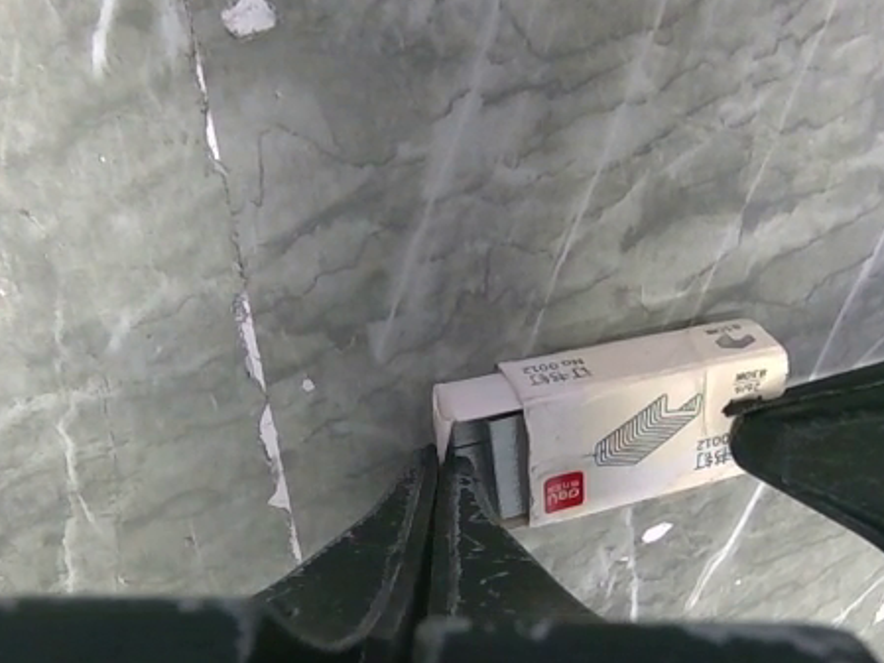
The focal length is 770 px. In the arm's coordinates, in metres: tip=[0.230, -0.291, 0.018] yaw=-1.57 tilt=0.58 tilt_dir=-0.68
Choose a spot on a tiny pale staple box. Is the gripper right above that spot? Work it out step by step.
Tiny pale staple box: at (575, 431)
Spot straight below the gripper: (431, 450)
Gap right in the image ~ 0.023 m
Gap up in the image ~ 0.008 m
Image right, in the arm's axes = (cos(yaw), sin(yaw)) = (cos(-1.57), sin(-1.57)) = (0.001, -1.000)
Image up, in the arm's axes = (-sin(yaw), cos(yaw)) = (1.000, 0.001)
Move = gap right * image right + gap up * image up = 0.023 * (0.001, -1.000) + 0.008 * (1.000, 0.001) = (0.008, -0.023) m
Target = tip + move = (0.230, -0.291) + (0.008, -0.023) = (0.238, -0.314) m
Length of the move = sqrt(0.008**2 + (-0.023)**2) = 0.024 m
Lined up (within 0.02 m)? 0.024 >= 0.02, so no
